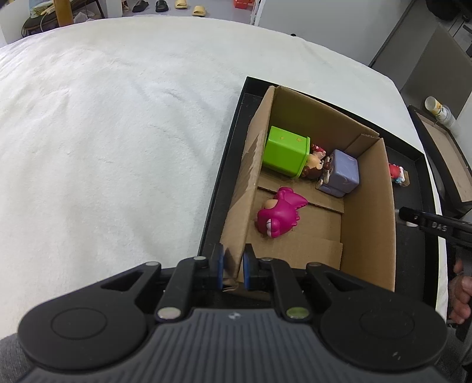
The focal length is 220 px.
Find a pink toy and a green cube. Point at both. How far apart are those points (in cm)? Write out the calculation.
Pink toy: at (277, 216), depth ≈ 21.4 cm
Green cube: at (287, 150), depth ≈ 23.3 cm
Difference in the image plane ≈ 7.1 cm
Depth difference = 23.3 − 21.4 = 1.9 cm
Distance = √(difference in the image plane² + depth difference²) = √(7.1² + 1.9²) = 7.3 cm
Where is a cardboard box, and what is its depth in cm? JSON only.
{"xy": [348, 233], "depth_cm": 24.2}
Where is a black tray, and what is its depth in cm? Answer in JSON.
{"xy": [416, 269], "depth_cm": 27.4}
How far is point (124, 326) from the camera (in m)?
0.049
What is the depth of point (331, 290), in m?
0.069
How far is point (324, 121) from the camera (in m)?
0.231
